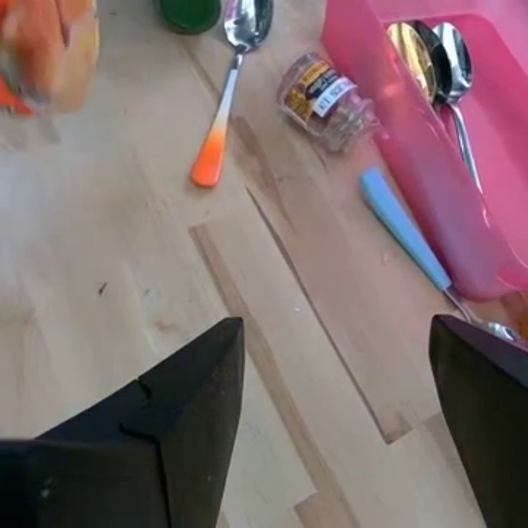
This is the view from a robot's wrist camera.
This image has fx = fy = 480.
How far apart sideways are the gripper tips and the blue-handled utensil at 401,233, and in what direction?
Answer:
50 mm to the right.
how far the packet at 16,43 from gripper fingers
Answer:
133 mm.
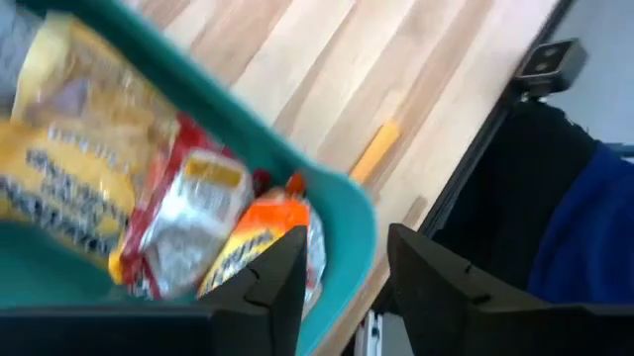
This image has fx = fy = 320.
How far apart sideways are the gripper tips and the red-and-silver packet at 188,214, and in what direction?
Answer:
85 mm to the left.
how far the orange packet at 264,232 from gripper fingers
Answer:
108 mm.
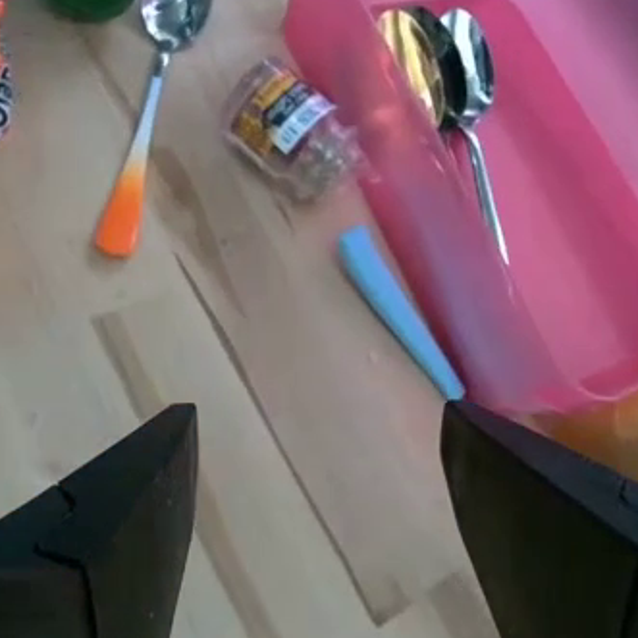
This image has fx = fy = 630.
How far apart sideways are the gripper tips and the orange-handled spoon at 133,170, and in what direction?
Answer:
72 mm to the left.
how far the small jar at 288,112 from gripper fingers
Answer:
186 mm.
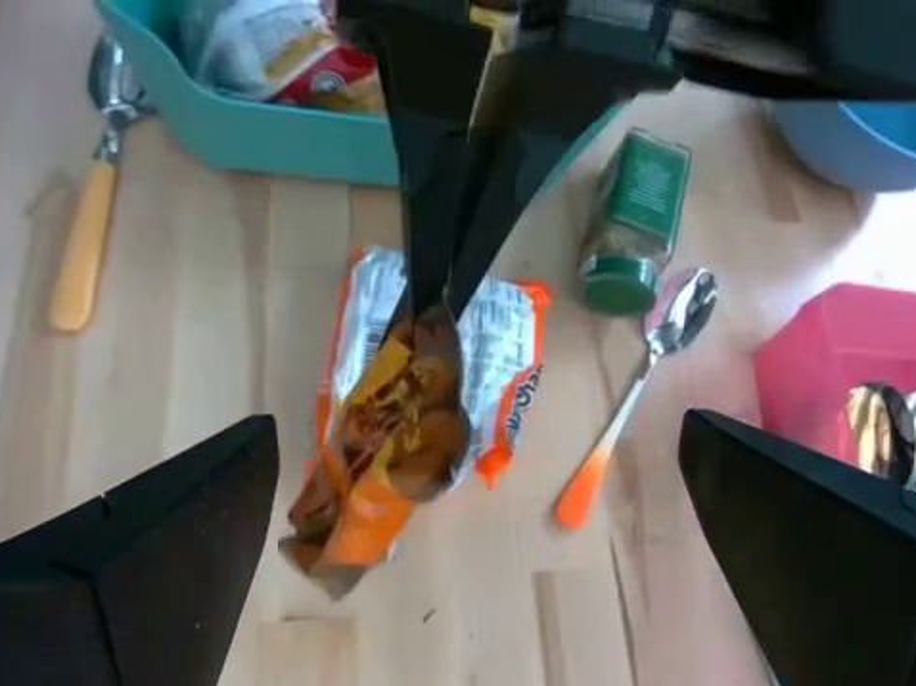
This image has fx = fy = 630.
How far apart sideways are the gripper tips and the green spice jar at 631,213, and in what direction?
Answer:
97 mm to the right.
how far the bag at 386,432 from gripper fingers
Answer:
49 mm.
